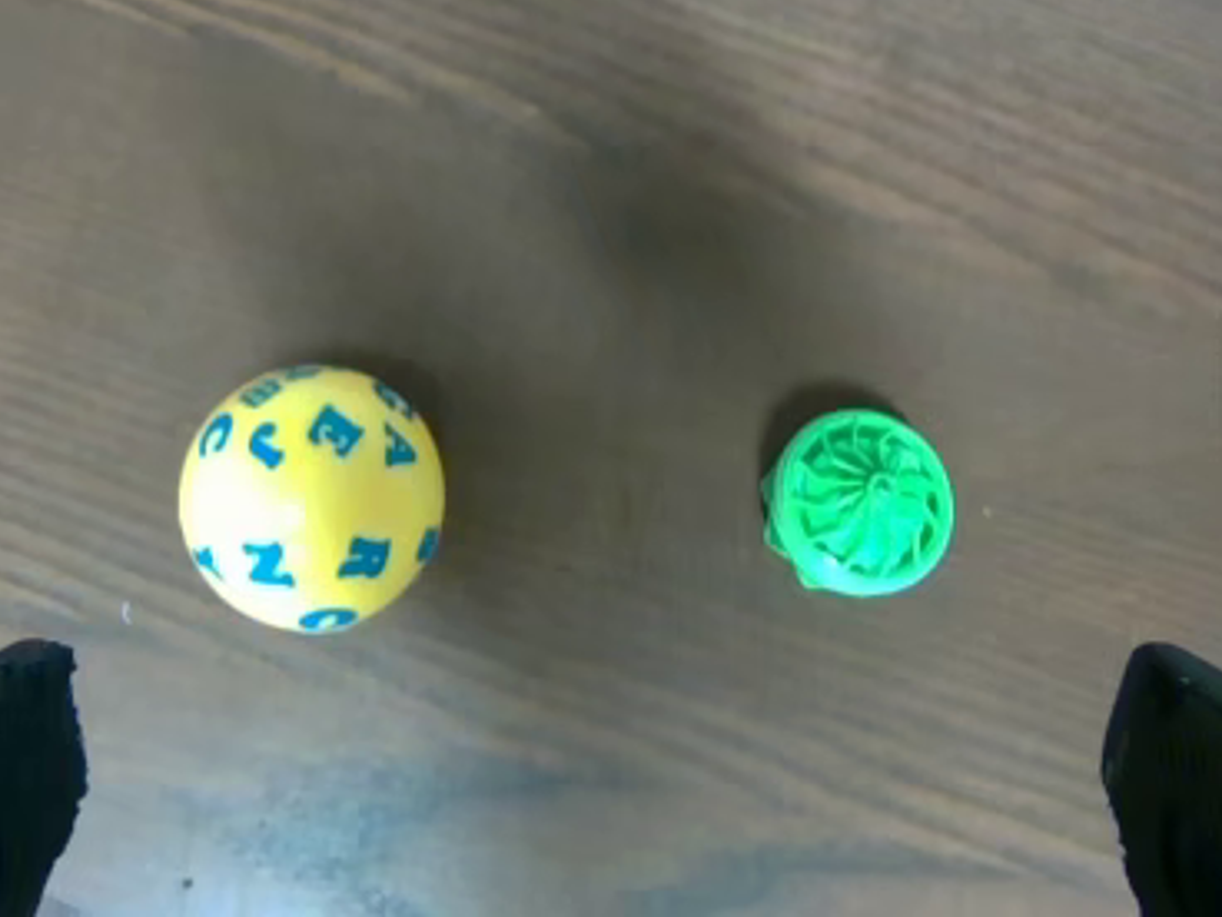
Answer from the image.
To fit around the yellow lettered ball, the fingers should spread 2.4 inches.
